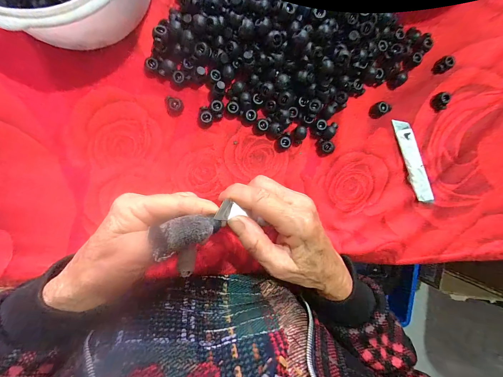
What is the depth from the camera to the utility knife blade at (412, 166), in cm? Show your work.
Edges: (399, 120), (425, 203)
Real size across the view ≈ 10.1 cm
Apparent size = √((425 − 399)² + (203 − 120)²) = 87 px
Focal length ≈ 240 px
Distance from the camera = focal length × real size ÷ apparent size = 240 × 10.1 ÷ 87 = 27.9 cm
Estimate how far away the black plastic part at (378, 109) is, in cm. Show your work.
Edges: (369, 116), (389, 104)
Real size across the view ≈ 2.6 cm
Apparent size = √((389 − 369)² + (116 − 104)²) = 23 px
Distance from the camera = focal length × real size ÷ apparent size = 240 × 2.6 ÷ 23 = 27.1 cm
